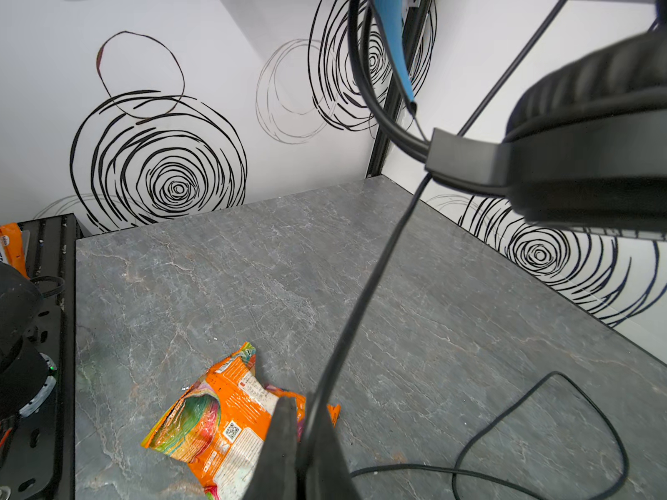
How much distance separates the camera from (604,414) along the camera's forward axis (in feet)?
1.275

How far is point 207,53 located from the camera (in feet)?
1.476

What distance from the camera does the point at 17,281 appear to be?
0.653 ft

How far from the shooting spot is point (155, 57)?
0.408m

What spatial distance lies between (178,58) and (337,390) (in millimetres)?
526

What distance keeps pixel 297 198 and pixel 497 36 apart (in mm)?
479

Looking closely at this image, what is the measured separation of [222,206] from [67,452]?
47.6 centimetres

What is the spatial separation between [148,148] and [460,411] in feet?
1.984

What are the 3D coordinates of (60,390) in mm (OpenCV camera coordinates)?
(-281, 136, 254)

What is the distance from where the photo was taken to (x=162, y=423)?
0.231 meters

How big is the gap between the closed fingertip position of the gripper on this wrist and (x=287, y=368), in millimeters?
260

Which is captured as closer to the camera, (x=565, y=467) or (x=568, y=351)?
(x=565, y=467)

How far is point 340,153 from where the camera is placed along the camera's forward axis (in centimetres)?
75.1

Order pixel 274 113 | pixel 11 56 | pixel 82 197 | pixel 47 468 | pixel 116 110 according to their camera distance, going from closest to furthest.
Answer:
pixel 47 468 < pixel 11 56 < pixel 116 110 < pixel 82 197 < pixel 274 113

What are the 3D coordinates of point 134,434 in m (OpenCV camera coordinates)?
(-0.195, 0.170, 0.251)

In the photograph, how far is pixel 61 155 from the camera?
1.298 ft

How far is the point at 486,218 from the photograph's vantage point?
663 mm

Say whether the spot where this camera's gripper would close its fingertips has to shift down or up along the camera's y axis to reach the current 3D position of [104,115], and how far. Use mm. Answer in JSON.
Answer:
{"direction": "up", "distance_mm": 253}

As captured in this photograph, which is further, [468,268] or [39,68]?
[468,268]

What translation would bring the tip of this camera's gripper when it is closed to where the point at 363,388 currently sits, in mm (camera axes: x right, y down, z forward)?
(47, 104, 246)

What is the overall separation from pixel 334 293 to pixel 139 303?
11.00 inches

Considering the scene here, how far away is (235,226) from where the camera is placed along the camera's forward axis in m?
0.514

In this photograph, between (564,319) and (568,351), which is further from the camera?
(564,319)

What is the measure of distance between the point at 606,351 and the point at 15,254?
2.850 ft

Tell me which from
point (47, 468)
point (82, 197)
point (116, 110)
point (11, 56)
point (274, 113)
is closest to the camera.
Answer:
point (47, 468)

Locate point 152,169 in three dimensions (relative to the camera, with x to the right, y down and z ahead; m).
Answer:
(-0.343, -0.143, 0.488)

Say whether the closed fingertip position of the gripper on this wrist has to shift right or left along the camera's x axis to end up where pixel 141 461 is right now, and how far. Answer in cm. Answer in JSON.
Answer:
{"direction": "left", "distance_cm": 16.5}
